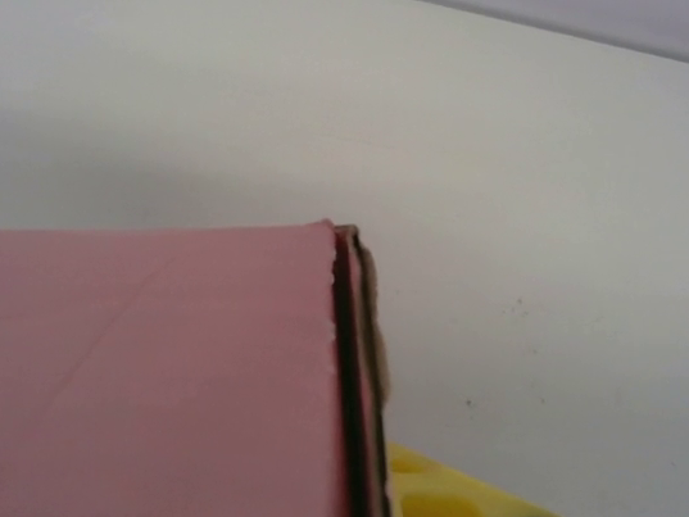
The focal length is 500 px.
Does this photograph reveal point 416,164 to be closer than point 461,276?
No

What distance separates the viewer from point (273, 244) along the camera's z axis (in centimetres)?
28.9

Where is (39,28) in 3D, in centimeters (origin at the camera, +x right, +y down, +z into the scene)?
(-19.3, -14.5, 31.8)

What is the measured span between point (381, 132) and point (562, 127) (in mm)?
144

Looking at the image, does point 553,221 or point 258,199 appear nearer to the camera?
point 258,199

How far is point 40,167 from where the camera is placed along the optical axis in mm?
274

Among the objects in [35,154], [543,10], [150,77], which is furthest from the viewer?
[543,10]

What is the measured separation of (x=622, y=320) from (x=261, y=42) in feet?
0.984

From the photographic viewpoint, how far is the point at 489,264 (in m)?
0.305

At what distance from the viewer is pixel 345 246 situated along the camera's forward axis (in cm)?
30.1

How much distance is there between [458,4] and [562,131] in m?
0.149

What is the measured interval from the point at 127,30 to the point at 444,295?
26.8 centimetres

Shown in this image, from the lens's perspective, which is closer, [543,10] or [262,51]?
[262,51]

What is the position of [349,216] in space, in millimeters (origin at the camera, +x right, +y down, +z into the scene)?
(3, -25, 300)

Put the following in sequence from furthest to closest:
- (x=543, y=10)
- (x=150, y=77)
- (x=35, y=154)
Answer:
(x=543, y=10)
(x=150, y=77)
(x=35, y=154)

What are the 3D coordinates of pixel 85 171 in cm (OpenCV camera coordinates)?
(-14.4, -4.8, 27.9)

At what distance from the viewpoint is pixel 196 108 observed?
1.031 feet

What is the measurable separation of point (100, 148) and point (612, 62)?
403 mm

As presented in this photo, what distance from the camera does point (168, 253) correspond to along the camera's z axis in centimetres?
27.3

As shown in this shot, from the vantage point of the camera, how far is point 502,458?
0.826 ft

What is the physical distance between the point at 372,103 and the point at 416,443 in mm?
222

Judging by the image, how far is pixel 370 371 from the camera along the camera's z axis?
265 mm

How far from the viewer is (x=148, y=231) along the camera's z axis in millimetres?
270
